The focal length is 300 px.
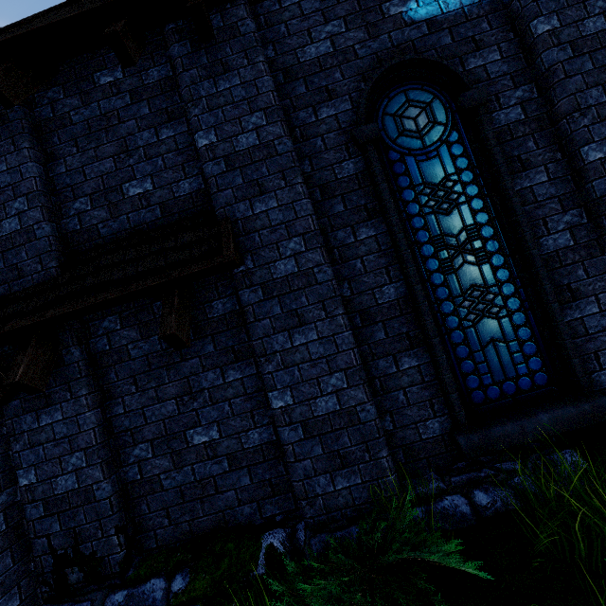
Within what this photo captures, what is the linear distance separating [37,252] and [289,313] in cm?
295

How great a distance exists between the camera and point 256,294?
127 inches

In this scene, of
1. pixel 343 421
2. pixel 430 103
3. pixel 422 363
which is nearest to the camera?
pixel 343 421

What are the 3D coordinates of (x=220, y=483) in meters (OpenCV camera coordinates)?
(-0.91, 1.98, 3.33)

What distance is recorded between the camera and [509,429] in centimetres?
299

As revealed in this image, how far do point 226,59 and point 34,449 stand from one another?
4803mm

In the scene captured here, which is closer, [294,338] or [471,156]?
[294,338]

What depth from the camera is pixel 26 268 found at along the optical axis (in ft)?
11.2

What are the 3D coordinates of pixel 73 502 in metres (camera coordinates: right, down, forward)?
(-2.43, 2.11, 3.20)

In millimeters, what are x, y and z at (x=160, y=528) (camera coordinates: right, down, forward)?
(-1568, 2485, 3334)

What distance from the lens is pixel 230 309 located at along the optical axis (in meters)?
3.45

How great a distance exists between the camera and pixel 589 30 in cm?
320

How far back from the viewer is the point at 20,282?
3.42 metres

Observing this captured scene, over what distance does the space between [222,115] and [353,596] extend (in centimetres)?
426

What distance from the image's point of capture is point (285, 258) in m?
3.24

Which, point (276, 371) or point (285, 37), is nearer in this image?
point (276, 371)

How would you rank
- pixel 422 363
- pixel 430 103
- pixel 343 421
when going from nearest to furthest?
pixel 343 421 → pixel 422 363 → pixel 430 103

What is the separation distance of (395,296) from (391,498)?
2.04 meters

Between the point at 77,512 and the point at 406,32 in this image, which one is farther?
the point at 406,32

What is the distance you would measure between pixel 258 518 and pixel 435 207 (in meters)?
3.93

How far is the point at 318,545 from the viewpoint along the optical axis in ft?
9.36

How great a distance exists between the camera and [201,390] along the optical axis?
11.2ft

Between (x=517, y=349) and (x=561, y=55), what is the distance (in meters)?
3.14
